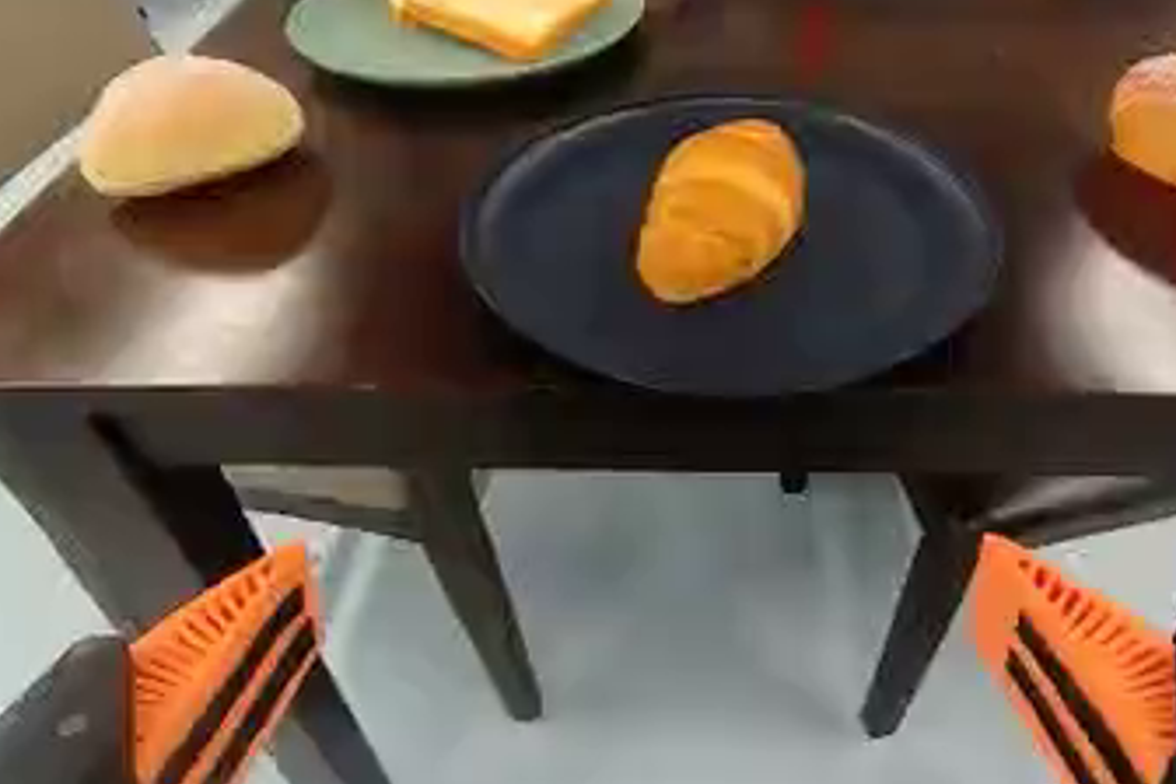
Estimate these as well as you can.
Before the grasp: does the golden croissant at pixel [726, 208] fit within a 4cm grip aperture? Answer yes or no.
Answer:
No.
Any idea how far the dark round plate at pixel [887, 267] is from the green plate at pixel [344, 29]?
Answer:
About 40cm.
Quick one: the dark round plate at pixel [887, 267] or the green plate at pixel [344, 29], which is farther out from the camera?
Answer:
The green plate.
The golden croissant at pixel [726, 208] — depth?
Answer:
About 35cm.
